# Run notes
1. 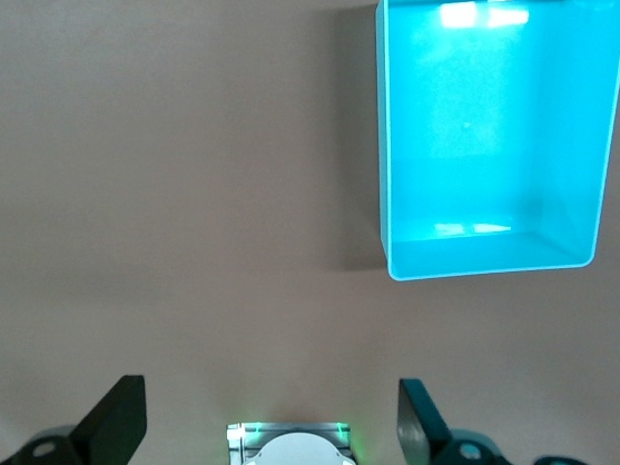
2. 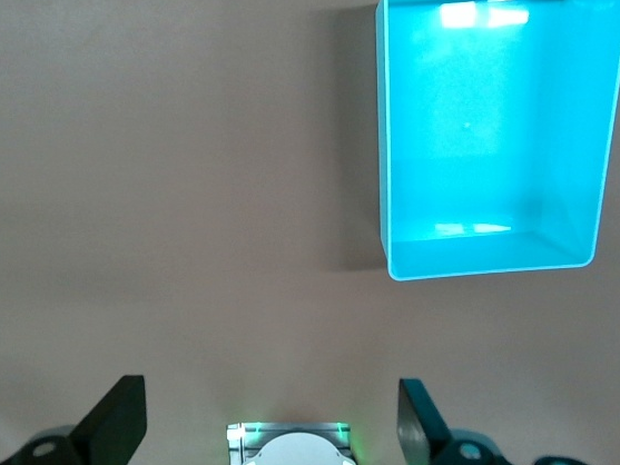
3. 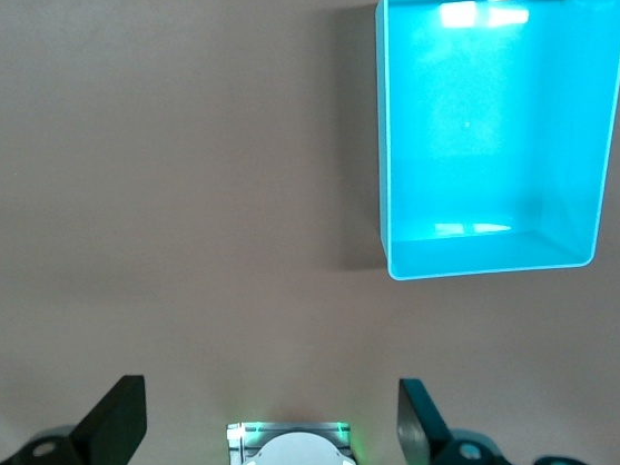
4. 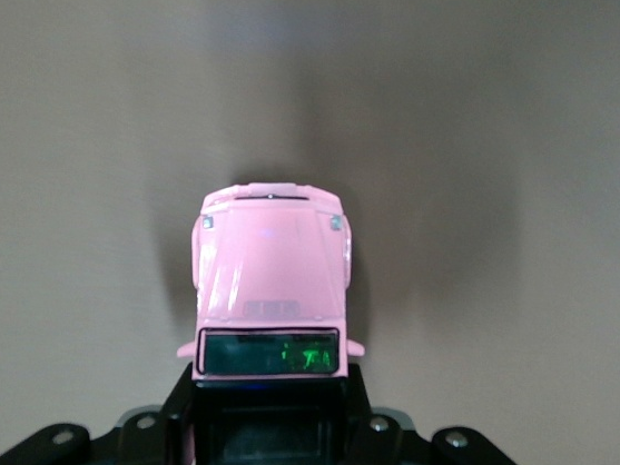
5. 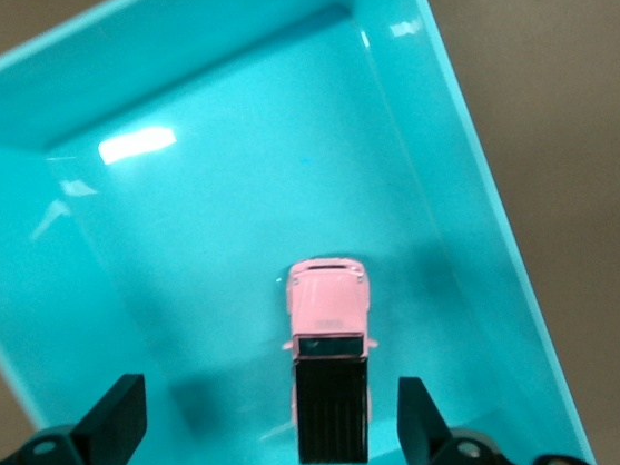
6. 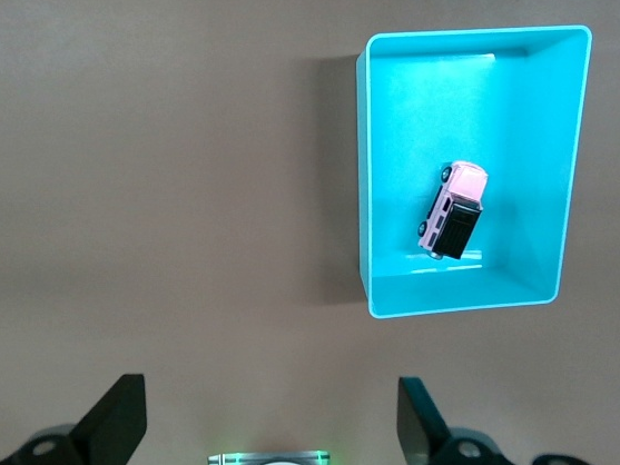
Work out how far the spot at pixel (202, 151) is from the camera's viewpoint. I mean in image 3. Around 54.9 centimetres.
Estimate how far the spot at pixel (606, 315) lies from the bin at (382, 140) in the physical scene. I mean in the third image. ~44.6 centimetres
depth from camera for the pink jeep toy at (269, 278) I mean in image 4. The pink jeep toy at (269, 278) sits about 12.9 centimetres away.
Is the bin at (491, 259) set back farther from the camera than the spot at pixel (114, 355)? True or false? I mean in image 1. false
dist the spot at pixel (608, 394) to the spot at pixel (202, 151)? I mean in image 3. I'd say 72.4 centimetres.
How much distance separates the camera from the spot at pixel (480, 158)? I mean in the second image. It's roughly 56.3 centimetres from the lens.
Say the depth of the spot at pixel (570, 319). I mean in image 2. That's 64.1 centimetres.
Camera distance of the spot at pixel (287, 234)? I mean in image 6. Somewhere near 58.9 centimetres.
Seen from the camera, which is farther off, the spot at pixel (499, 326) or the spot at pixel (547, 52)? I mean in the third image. Looks like the spot at pixel (499, 326).
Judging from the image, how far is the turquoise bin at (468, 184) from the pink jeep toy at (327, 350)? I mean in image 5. Straight line: 12.8 centimetres.
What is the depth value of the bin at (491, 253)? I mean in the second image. Maybe 54.6 centimetres.
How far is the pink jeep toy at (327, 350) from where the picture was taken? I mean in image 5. Its depth is about 25.9 centimetres.
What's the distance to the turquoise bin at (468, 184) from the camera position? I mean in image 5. Roughly 19.7 centimetres from the viewpoint.
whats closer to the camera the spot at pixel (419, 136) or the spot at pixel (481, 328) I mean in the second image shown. Looks like the spot at pixel (419, 136).
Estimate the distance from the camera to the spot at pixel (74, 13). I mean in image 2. Close to 49.5 centimetres.
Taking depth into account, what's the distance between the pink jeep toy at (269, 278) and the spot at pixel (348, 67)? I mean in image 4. About 8.5 centimetres, straight-line.
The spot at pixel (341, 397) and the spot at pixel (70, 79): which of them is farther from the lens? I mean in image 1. The spot at pixel (341, 397), by depth.
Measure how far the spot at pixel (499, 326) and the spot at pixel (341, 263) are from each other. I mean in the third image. 26.0 centimetres or so.
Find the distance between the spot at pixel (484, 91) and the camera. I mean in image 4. 16.2 centimetres.
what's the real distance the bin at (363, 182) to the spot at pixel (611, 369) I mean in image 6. I'd say 54.6 centimetres.
